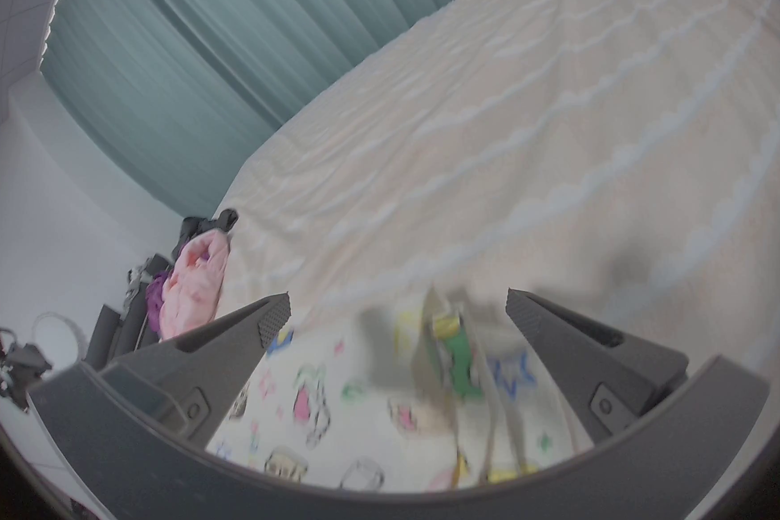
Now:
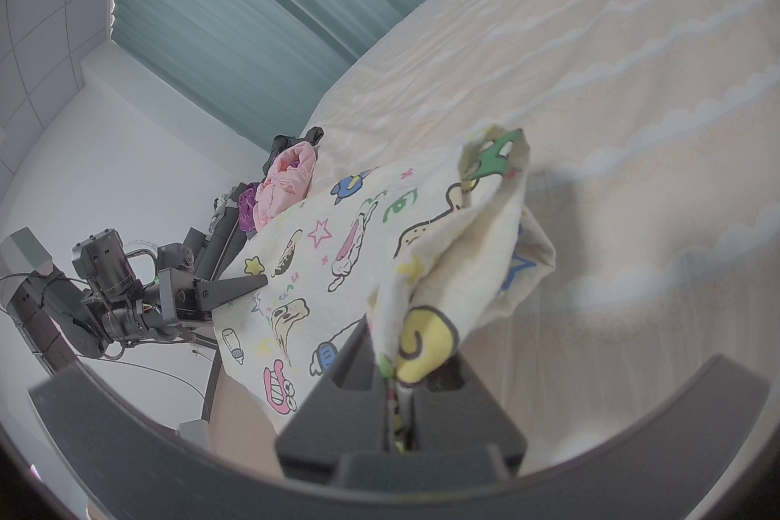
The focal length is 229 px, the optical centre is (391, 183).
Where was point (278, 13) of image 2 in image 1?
[203, 70]
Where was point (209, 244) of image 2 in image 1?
[124, 324]
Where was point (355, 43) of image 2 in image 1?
[280, 107]
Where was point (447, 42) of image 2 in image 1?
[371, 126]
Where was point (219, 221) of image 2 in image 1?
[133, 298]
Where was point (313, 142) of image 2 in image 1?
[225, 228]
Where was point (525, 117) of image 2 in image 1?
[472, 267]
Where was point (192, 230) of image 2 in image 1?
[105, 308]
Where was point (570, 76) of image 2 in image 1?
[524, 201]
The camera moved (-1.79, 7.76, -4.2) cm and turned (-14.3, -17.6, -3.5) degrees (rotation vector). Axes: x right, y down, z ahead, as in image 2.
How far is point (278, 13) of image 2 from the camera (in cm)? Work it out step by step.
Match in image 1: (203, 70)
Lens distortion: too large to triangulate
Depth ≈ 123.7 cm
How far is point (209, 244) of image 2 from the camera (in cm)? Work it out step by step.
Match in image 1: (124, 324)
Lens distortion: too large to triangulate
Depth ≈ 168.3 cm
